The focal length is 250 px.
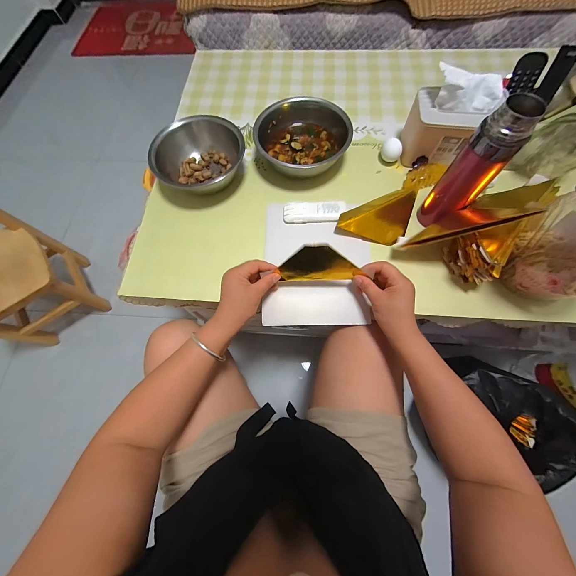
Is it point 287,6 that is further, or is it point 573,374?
point 287,6

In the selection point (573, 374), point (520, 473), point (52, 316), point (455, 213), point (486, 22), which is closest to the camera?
point (520, 473)

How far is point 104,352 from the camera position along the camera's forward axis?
110.2 centimetres

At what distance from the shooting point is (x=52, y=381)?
97.9 cm

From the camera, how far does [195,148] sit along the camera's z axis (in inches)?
21.91

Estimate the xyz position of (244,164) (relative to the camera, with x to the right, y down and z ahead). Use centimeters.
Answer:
(-10.0, -28.5, 56.8)

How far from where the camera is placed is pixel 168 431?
33.4 centimetres

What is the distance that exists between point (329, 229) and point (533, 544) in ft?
1.52

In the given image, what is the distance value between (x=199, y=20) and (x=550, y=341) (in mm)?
1686

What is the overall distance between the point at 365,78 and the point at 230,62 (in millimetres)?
381

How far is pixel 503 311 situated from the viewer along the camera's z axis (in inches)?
17.02

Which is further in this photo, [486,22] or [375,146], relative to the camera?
[486,22]

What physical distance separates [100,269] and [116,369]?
52.2 centimetres

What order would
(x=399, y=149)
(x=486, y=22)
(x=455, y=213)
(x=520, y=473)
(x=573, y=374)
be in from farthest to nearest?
(x=486, y=22), (x=573, y=374), (x=399, y=149), (x=455, y=213), (x=520, y=473)

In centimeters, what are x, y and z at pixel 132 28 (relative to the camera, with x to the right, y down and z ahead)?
(-115.3, -193.0, 183.0)

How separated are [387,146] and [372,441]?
0.57 meters

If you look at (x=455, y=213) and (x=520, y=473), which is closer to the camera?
(x=520, y=473)

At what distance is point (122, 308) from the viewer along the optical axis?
99.5cm

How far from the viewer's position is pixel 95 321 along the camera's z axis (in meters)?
1.03

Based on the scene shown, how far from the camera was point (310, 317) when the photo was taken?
451 millimetres

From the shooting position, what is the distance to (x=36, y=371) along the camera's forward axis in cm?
92.8

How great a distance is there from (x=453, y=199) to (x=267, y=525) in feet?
1.71

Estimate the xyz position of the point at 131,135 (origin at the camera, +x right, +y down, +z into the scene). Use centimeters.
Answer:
(-94.4, -92.1, 148.7)
